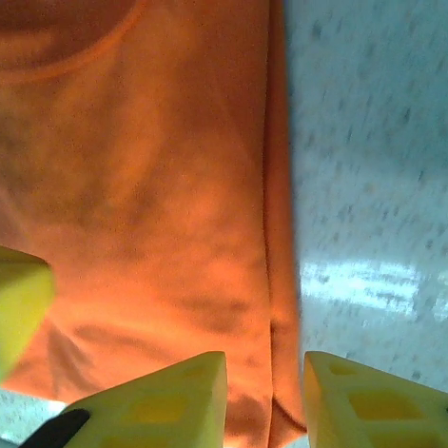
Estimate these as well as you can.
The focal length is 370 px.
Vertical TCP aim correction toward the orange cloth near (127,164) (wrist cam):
up
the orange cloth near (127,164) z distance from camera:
148 millimeters
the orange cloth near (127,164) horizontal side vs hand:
left
